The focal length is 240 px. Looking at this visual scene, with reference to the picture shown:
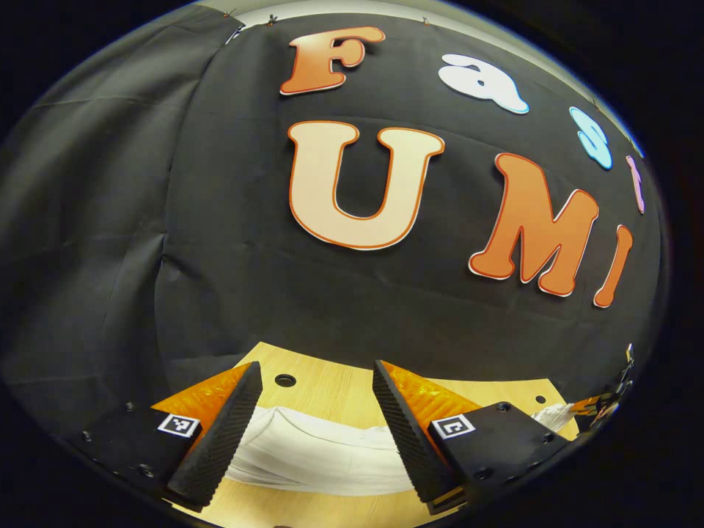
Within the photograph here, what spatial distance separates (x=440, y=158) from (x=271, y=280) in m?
0.54

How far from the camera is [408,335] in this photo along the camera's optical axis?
583mm

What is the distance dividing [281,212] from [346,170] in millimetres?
193

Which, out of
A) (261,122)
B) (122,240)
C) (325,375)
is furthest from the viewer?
(325,375)

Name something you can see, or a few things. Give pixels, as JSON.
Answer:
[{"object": "white trousers", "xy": [318, 455]}]

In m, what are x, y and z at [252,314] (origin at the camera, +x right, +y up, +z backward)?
(-0.300, -0.178, -0.654)

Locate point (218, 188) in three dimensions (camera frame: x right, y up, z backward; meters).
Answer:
(-0.321, 0.217, -0.480)

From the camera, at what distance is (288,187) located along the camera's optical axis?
1.692 feet

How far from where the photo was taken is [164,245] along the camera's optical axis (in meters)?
0.46

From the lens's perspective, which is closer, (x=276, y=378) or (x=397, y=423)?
(x=397, y=423)

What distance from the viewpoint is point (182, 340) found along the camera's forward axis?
0.54 metres

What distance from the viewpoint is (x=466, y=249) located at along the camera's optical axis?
0.48 metres

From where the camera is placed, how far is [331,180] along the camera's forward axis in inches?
19.24

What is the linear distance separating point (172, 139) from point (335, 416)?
852mm

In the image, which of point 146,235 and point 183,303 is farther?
point 183,303

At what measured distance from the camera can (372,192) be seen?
18.96 inches

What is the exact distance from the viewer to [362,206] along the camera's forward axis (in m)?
0.49

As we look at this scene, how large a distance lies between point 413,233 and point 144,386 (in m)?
0.92
